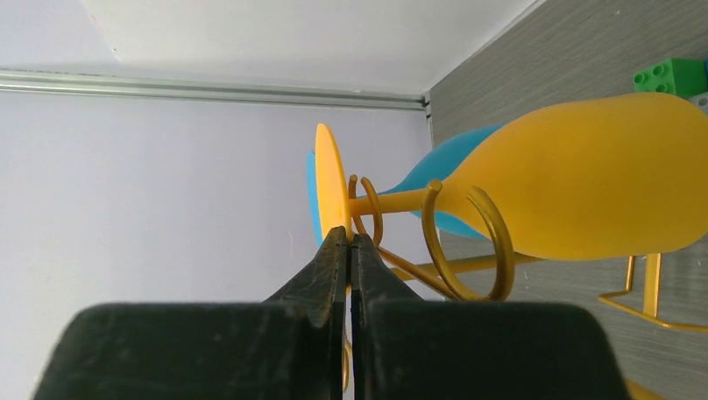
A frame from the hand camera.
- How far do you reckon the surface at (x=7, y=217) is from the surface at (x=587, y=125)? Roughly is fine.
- Estimated: 0.84 meters.
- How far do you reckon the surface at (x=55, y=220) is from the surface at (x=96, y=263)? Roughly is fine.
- Estimated: 0.10 meters.
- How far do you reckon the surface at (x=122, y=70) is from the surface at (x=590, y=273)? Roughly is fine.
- Estimated: 0.79 meters.
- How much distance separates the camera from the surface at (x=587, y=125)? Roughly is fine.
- Around 0.16 meters.
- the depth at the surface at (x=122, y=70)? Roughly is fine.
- 0.67 meters, roughly.
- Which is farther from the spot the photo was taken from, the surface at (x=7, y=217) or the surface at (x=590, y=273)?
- That would be the surface at (x=7, y=217).
